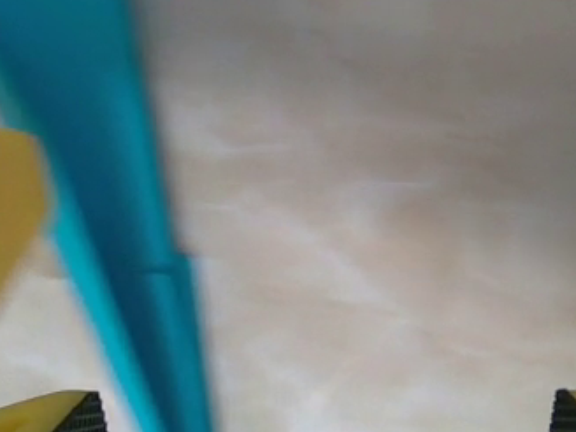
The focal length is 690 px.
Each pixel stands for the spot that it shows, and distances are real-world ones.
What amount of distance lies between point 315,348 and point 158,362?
44 millimetres

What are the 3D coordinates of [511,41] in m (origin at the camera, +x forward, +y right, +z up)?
(0.136, 0.046, 0.036)

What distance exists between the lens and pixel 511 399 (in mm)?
140

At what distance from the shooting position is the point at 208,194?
0.588 ft

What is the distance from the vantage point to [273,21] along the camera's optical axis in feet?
0.547

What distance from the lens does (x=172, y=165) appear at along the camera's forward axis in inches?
7.28

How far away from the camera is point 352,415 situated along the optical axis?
15.9cm

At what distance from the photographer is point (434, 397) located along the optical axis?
14.8 cm

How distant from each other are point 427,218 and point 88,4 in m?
0.116

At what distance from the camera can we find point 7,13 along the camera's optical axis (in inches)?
8.39

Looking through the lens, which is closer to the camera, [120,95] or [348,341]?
[348,341]

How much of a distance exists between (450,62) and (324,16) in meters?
0.034

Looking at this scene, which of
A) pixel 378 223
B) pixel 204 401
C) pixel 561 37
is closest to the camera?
pixel 561 37

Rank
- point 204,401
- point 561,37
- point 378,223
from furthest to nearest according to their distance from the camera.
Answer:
point 204,401
point 378,223
point 561,37

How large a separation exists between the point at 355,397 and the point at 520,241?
5.2 centimetres

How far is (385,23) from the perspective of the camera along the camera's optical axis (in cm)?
15.1

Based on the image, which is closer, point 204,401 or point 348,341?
point 348,341

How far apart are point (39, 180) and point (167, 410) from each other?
86mm

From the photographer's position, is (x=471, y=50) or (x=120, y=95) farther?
(x=120, y=95)

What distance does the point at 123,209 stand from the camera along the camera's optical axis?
18.9 centimetres

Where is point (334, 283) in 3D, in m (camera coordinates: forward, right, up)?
(0.160, 0.011, -0.015)

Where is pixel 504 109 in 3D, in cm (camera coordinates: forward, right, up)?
(13.8, 4.4, 2.2)
